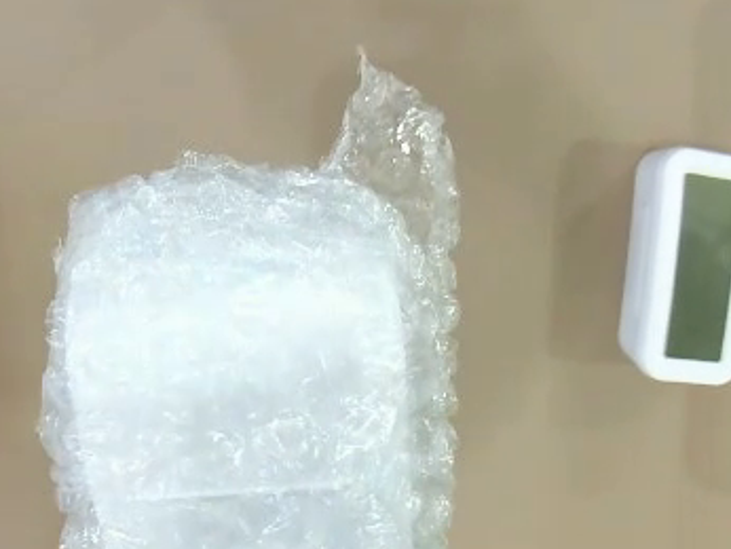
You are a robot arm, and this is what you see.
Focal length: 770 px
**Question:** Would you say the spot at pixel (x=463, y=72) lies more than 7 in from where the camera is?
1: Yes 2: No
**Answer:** 1

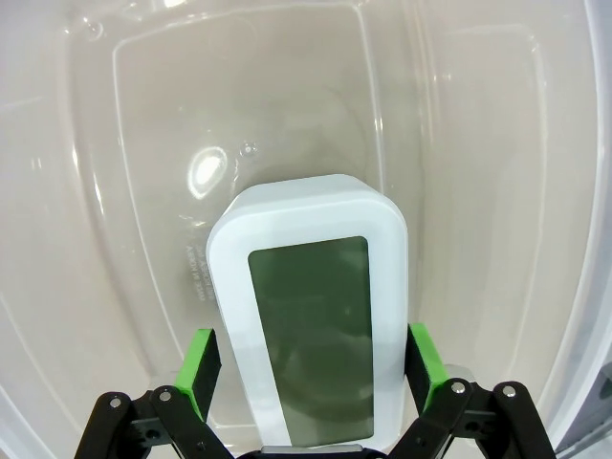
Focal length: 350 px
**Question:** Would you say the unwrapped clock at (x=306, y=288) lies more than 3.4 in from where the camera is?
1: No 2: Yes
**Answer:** 2

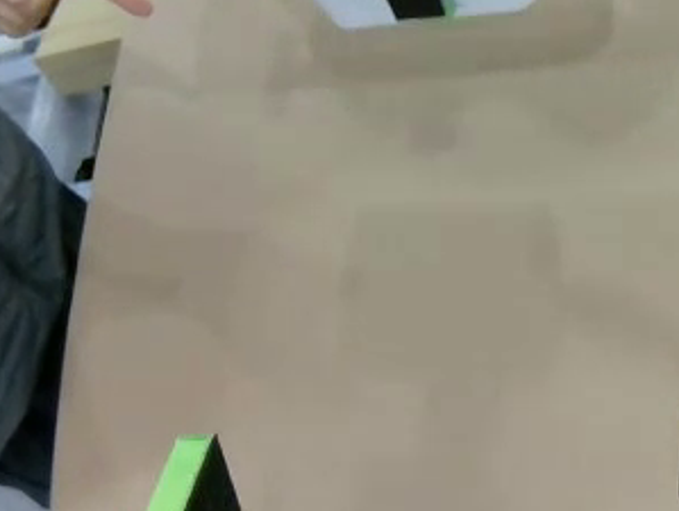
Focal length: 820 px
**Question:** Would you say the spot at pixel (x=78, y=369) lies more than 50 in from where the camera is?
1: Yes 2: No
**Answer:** 2

